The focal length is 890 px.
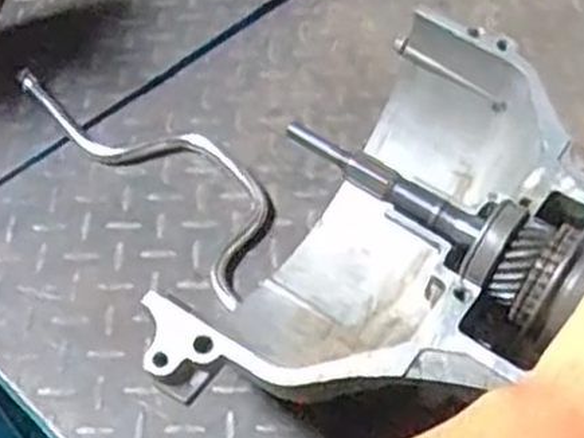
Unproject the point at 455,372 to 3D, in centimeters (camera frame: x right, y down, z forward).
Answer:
(7.9, 7.4, 42.6)

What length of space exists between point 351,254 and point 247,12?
0.999ft

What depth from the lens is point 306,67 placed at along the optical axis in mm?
748

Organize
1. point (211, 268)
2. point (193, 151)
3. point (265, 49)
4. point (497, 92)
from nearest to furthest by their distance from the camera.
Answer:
point (497, 92) → point (211, 268) → point (193, 151) → point (265, 49)

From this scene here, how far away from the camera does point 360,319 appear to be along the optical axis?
57.3 cm

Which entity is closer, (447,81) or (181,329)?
(181,329)

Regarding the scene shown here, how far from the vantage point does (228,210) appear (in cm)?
65.0

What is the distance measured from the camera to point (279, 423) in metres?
0.539

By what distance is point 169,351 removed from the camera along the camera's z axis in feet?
1.404

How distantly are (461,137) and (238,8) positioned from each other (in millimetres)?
309

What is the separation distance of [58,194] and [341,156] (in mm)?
272

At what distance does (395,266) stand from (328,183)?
0.329ft

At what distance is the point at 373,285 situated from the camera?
59.0cm

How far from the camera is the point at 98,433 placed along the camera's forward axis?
0.541m

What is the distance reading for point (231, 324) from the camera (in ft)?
1.812

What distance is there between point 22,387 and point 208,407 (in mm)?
120

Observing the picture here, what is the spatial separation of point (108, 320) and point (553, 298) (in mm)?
300

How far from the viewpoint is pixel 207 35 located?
785mm

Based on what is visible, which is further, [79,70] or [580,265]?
[79,70]

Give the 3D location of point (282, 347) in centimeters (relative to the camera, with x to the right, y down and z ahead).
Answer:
(-0.6, 7.9, 54.2)

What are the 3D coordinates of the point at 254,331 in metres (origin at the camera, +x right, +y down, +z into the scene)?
(-0.023, 0.070, 0.549)

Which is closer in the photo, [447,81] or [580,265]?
[580,265]

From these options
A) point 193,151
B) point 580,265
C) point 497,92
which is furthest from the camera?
point 193,151
